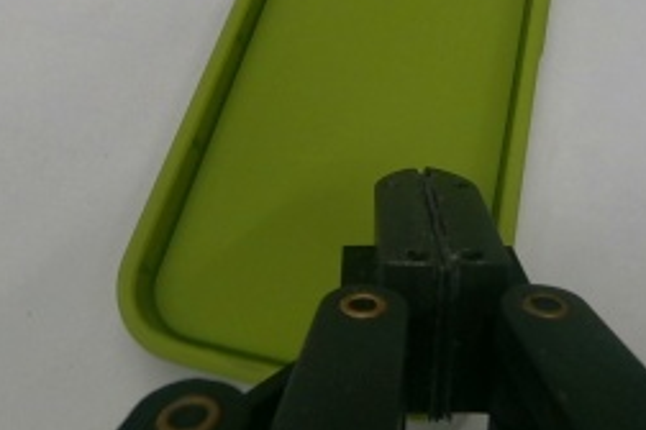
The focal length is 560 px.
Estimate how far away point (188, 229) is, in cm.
12.5
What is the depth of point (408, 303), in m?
0.074
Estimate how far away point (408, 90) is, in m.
0.140
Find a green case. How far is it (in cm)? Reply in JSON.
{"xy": [370, 78], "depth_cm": 14.2}
